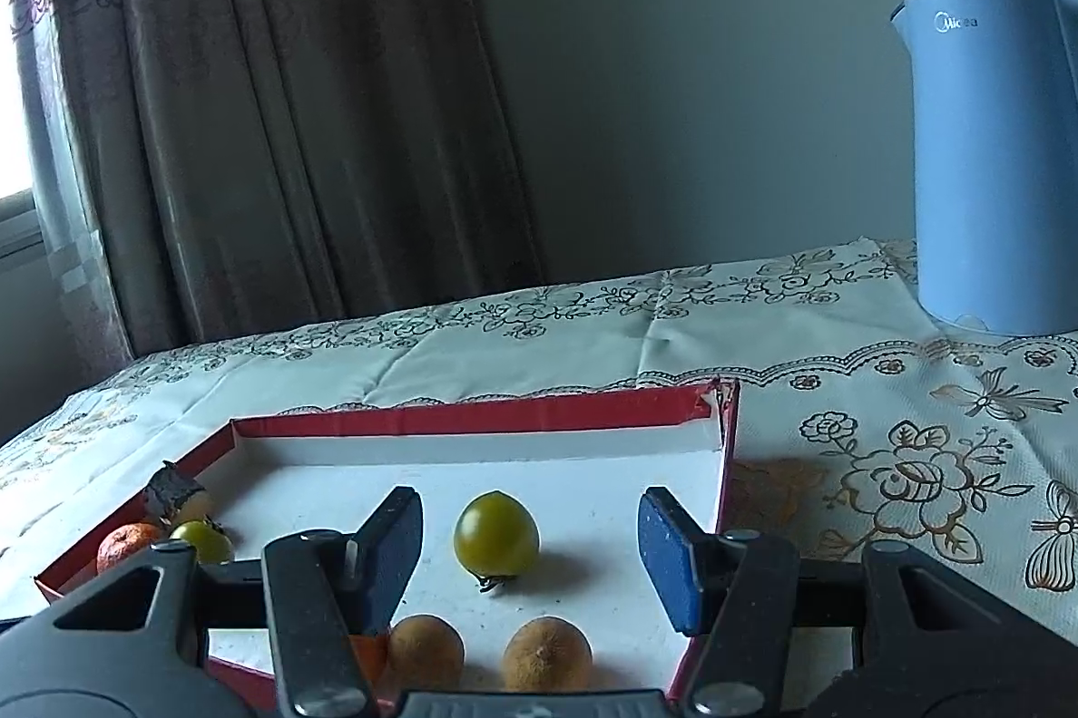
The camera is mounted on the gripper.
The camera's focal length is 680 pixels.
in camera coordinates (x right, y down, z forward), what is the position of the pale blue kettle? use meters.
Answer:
(0.297, -0.076, 0.333)
